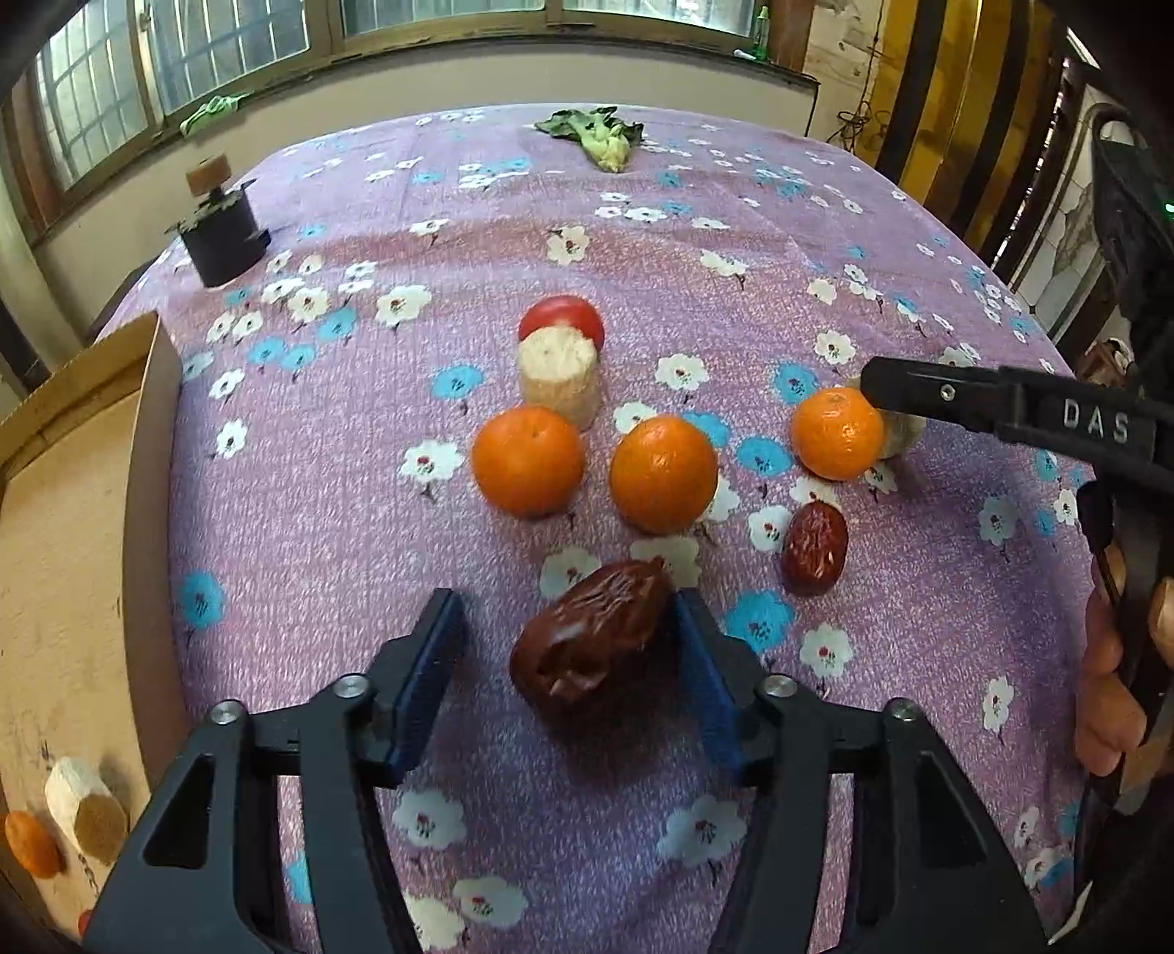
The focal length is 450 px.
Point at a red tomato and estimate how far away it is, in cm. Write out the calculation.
Pixel: (560, 310)
Edges: (524, 314), (602, 326)
Apparent span = sqrt((602 - 524)**2 + (326 - 314)**2) = 79 px
True span ~ 3.0 cm
Depth = focal length * true span / apparent span = 450 * 3.0 / 79 = 17.1 cm
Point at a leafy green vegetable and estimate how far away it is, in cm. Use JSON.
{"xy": [605, 137], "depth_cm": 30.8}
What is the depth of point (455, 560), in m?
0.133
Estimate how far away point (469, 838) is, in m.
0.089
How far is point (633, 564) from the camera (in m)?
0.114
